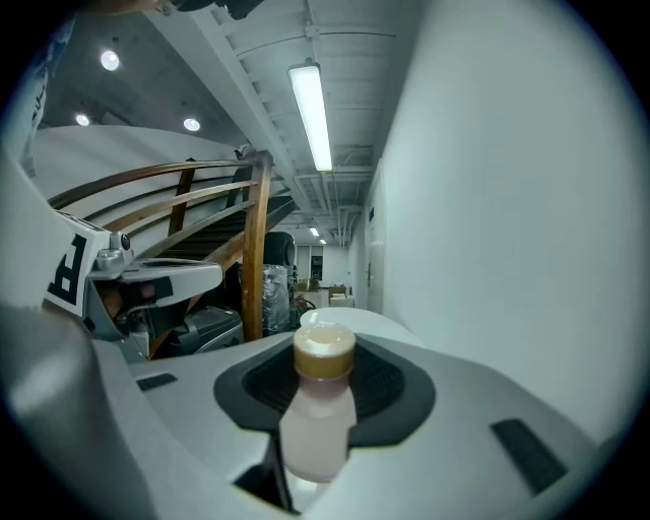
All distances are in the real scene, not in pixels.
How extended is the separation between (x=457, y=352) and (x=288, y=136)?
1.732 m

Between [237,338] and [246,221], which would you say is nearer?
[237,338]

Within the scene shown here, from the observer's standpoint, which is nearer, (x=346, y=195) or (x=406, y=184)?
(x=406, y=184)

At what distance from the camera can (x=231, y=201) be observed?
4.936 feet

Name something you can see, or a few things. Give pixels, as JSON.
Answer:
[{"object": "small bottle", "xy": [318, 406]}]

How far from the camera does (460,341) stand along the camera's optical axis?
30.9 cm

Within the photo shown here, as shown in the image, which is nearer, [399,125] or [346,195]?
[399,125]

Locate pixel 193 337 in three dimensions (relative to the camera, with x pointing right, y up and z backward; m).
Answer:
(-0.603, -0.365, -0.519)

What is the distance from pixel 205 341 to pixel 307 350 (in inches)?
32.93

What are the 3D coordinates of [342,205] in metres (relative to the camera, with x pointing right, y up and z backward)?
(0.242, 0.773, -2.215)

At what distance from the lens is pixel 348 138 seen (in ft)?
3.860

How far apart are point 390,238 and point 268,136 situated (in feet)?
3.976

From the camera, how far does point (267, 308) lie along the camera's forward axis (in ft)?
4.326

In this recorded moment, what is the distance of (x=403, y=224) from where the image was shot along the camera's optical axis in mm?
767

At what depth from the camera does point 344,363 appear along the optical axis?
7.8cm

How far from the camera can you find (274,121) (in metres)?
0.969

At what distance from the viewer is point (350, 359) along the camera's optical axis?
0.263 feet

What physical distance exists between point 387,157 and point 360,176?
1.962ft
